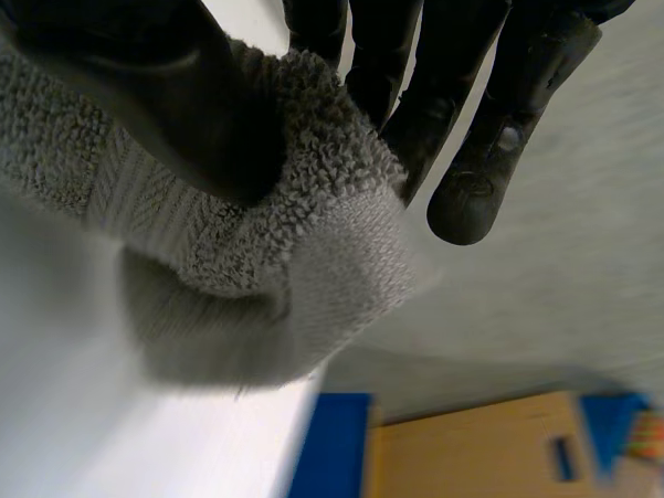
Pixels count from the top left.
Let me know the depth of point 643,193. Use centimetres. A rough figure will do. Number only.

64

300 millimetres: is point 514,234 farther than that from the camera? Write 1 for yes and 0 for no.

1

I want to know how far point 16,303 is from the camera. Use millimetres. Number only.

191

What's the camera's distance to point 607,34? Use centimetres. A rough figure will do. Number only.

56

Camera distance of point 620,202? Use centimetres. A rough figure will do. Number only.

65

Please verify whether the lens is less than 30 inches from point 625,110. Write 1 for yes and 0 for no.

1

